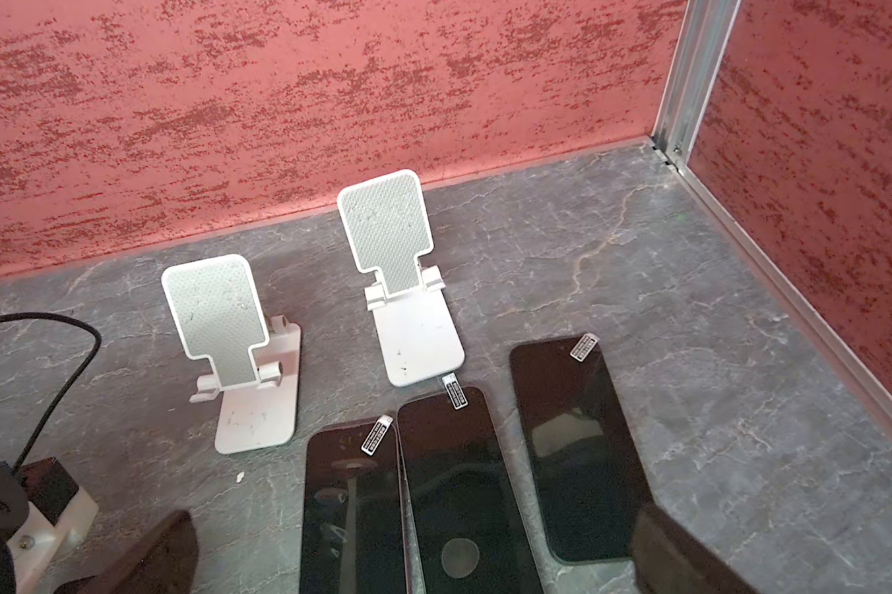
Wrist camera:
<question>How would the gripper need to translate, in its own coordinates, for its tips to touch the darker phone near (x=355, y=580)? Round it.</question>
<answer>Left: 0.03 m, then down: 0.19 m, then forward: 0.11 m.</answer>
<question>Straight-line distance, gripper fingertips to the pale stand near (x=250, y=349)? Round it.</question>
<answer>0.27 m.</answer>
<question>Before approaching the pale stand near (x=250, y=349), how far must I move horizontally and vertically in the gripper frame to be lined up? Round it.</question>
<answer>Left: 0.12 m, then down: 0.11 m.</answer>
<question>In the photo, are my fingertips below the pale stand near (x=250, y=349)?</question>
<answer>Yes.</answer>
